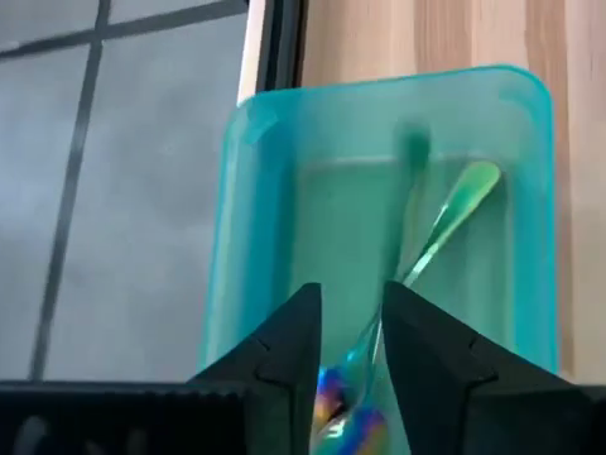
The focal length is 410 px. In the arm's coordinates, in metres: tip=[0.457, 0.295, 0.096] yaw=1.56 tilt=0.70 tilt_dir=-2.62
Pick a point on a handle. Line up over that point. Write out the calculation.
Handle: pixel (450, 216)
Going straight down, the gripper lands at: (420, 315)
Error right in the picture: about 0.018 m
Error up in the picture: about 0.045 m
Picture right, in the arm's axes = (cos(yaw), sin(yaw)) = (cos(1.56), sin(1.56)) = (0.011, 1.000)
Picture up, in the arm's axes = (-sin(yaw), cos(yaw)) = (-1.000, 0.011)
Move = error right * picture right + error up * picture up = 0.018 * (0.011, 1.000) + 0.045 * (-1.000, 0.011) = (-0.045, 0.018) m
Goal = tip + move = (0.457, 0.295) + (-0.045, 0.018) = (0.412, 0.313) m
Length of the move = sqrt((-0.045)^2 + 0.018^2) = 0.048 m
Already lined up (within 0.02 m)? 0.048 >= 0.02, so no
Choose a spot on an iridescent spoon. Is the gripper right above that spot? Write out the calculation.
Iridescent spoon: pixel (347, 378)
Going straight down, the gripper lands at: (420, 315)
Error right in the picture: about -0.035 m
Error up in the picture: about -0.029 m
Picture right, in the arm's axes = (cos(yaw), sin(yaw)) = (cos(1.56), sin(1.56)) = (0.011, 1.000)
Picture up, in the arm's axes = (-sin(yaw), cos(yaw)) = (-1.000, 0.011)
Move = error right * picture right + error up * picture up = -0.035 * (0.011, 1.000) + (-0.029) * (-1.000, 0.011) = (0.029, -0.035) m
Goal = tip + move = (0.457, 0.295) + (0.029, -0.035) = (0.486, 0.260) m
Length of the move = sqrt(0.029^2 + (-0.035)^2) = 0.045 m
Lined up (within 0.02 m)? 0.045 >= 0.02, so no
